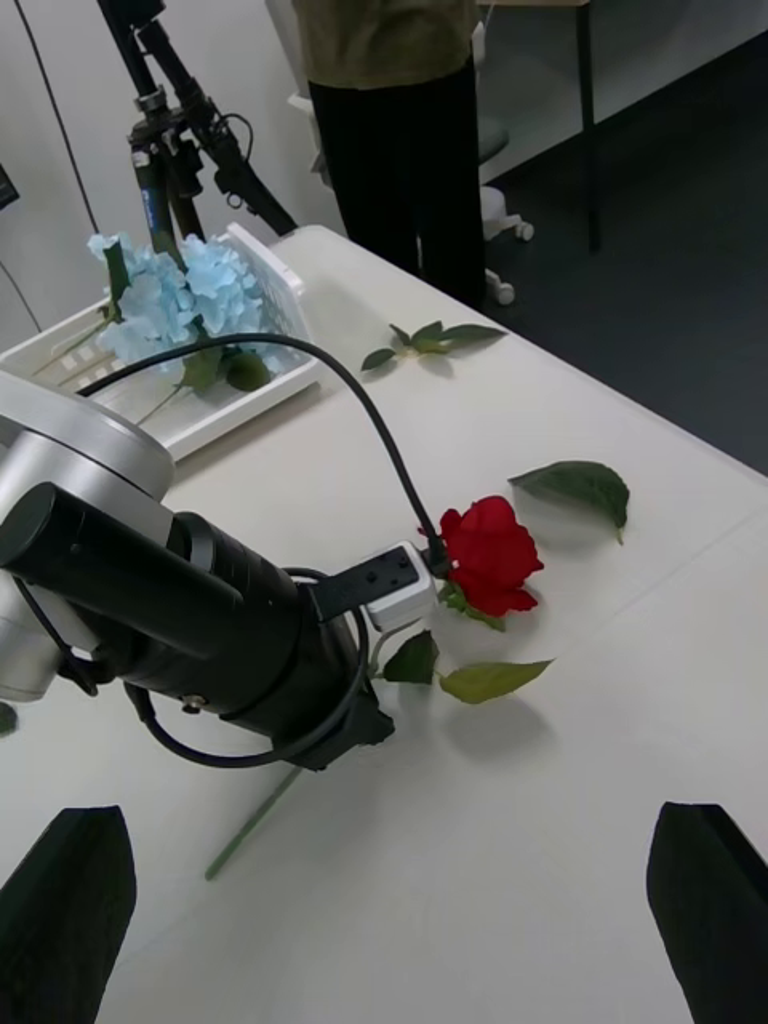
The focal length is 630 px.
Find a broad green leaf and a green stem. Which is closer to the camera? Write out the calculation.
Broad green leaf: pixel (472, 684), depth ≈ 37.7 cm
Green stem: pixel (284, 788), depth ≈ 42.2 cm
Depths: 37.7 < 42.2
Closer to the camera: broad green leaf
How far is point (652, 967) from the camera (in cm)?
30.7
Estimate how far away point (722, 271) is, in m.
1.823
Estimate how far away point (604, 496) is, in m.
0.484
